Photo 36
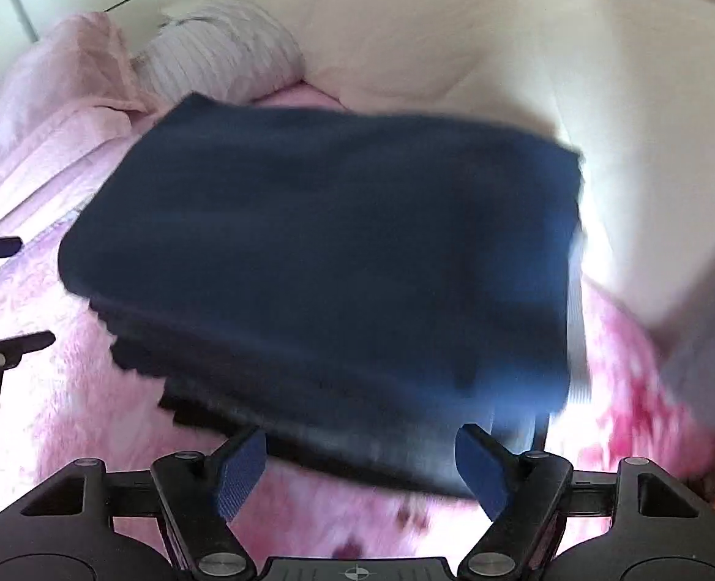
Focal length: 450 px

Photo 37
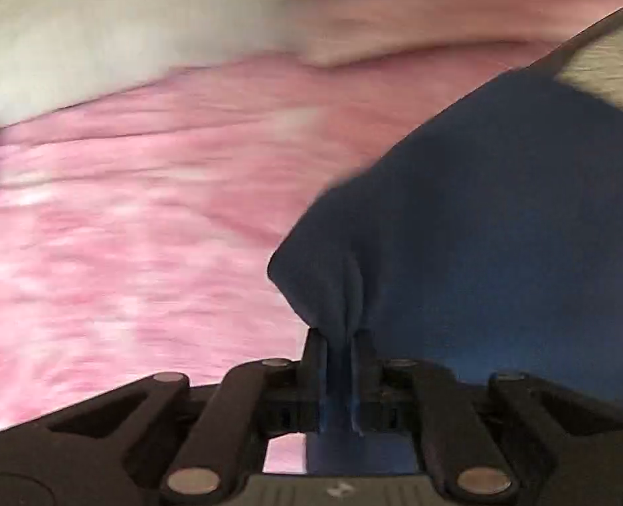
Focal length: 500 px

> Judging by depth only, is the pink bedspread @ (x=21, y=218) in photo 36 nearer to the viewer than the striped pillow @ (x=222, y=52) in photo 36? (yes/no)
yes
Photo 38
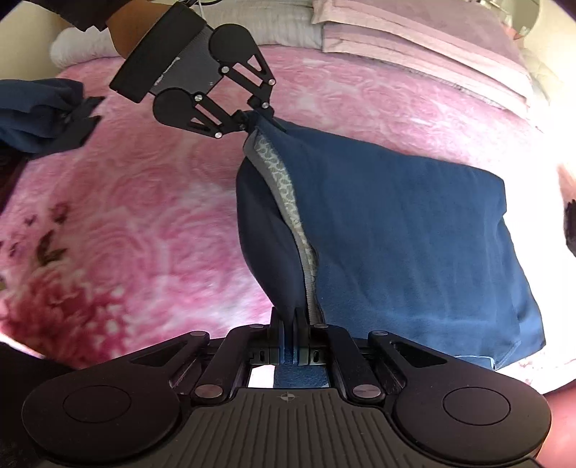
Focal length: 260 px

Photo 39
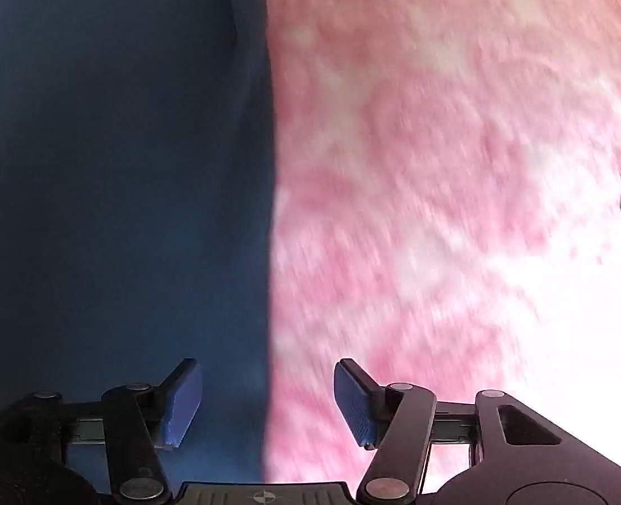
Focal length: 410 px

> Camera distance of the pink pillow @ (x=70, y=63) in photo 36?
approximately 63.6 cm
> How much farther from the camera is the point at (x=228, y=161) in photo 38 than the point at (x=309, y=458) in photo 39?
13.3 cm
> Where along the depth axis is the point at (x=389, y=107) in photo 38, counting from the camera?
approximately 49.8 cm
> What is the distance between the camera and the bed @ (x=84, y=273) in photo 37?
approximately 40.4 cm
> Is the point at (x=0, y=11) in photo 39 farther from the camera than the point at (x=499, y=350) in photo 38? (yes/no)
yes
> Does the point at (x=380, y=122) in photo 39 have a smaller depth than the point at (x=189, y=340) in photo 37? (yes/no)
yes
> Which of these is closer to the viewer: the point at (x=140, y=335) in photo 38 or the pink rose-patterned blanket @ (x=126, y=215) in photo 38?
the point at (x=140, y=335) in photo 38
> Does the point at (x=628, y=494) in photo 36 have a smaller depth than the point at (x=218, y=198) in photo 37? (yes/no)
yes
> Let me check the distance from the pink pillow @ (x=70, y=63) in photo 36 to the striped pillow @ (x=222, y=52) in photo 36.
approximately 29.5 cm
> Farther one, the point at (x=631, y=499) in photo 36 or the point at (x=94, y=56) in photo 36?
the point at (x=94, y=56) in photo 36
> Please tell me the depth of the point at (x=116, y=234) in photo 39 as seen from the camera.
approximately 27.2 cm
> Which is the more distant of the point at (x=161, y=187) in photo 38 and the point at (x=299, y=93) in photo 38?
the point at (x=299, y=93) in photo 38
